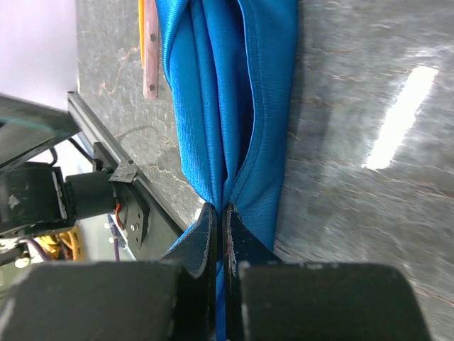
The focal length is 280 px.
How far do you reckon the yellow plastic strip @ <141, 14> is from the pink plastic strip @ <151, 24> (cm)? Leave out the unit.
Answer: 2.3
